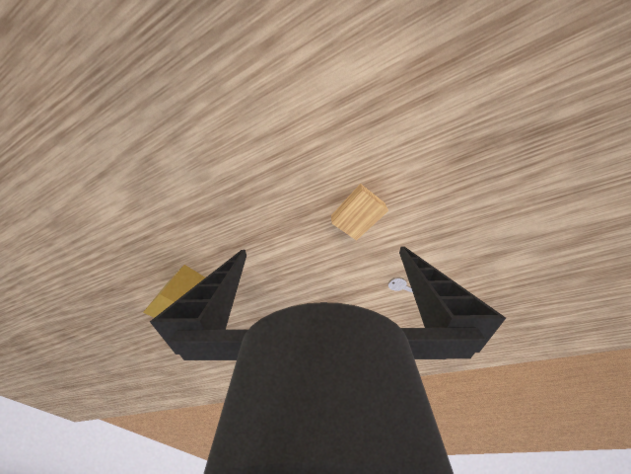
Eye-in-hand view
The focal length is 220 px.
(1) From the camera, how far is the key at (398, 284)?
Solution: It's about 303 millimetres away.
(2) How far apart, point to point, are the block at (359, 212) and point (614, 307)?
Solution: Close to 404 millimetres.
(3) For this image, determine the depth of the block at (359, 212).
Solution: The camera is 227 millimetres from the block at (359, 212).
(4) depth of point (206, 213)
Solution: 260 millimetres from the camera.
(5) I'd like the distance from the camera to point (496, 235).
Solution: Somewhere near 254 millimetres.
